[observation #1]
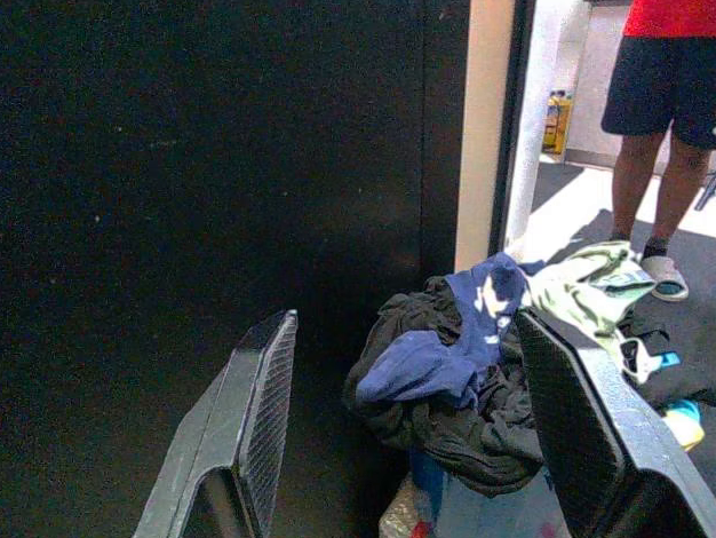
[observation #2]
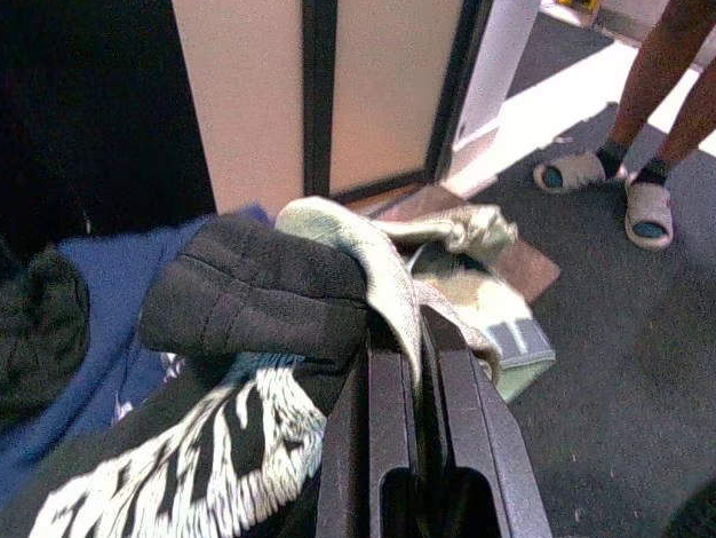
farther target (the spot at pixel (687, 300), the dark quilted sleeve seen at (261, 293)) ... the spot at pixel (687, 300)
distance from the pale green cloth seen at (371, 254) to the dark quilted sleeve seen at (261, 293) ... 2.7 centimetres
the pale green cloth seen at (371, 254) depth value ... 10.0 centimetres
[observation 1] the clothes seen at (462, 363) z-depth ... 41.5 centimetres
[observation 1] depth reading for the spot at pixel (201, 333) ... 36.9 centimetres
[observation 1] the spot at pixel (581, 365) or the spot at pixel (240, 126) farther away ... the spot at pixel (240, 126)
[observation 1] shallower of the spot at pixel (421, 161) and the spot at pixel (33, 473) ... the spot at pixel (33, 473)
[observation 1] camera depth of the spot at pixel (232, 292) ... 38.0 centimetres
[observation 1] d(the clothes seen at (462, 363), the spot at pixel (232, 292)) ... 21.0 centimetres
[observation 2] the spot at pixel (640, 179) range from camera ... 117.6 centimetres
